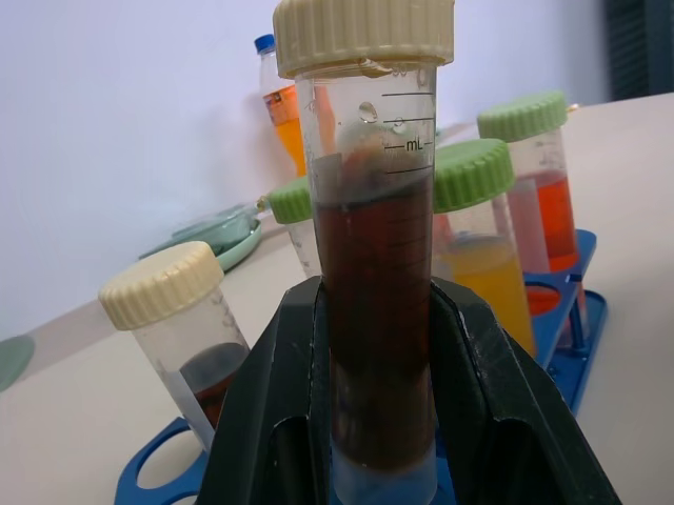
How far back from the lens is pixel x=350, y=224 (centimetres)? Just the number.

7.9

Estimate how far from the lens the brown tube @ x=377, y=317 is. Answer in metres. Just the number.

0.083

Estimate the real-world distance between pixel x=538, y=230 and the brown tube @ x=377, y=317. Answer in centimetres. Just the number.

13.4

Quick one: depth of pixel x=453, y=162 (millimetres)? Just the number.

128

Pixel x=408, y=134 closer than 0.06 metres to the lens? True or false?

false

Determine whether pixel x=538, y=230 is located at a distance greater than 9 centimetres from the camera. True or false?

true

